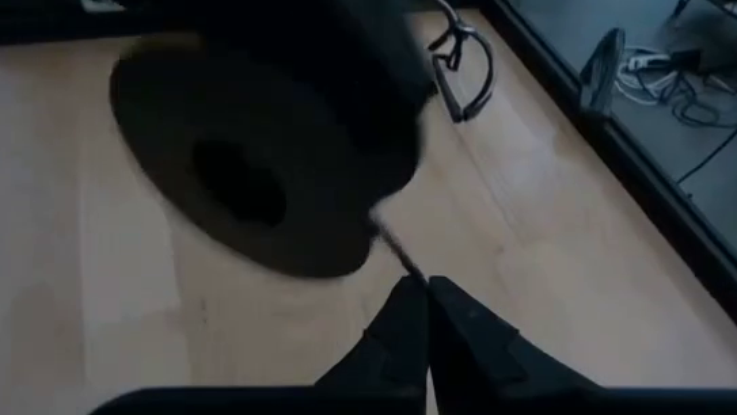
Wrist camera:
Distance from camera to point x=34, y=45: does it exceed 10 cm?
Yes
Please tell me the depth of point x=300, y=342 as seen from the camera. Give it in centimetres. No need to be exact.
It's about 22 cm away.
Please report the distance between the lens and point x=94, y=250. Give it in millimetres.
232 mm from the camera.
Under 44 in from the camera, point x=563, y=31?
No
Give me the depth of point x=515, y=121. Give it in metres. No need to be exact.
I'd estimate 0.34 m.
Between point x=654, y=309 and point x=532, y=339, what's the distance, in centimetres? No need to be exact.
Estimated: 9 cm.
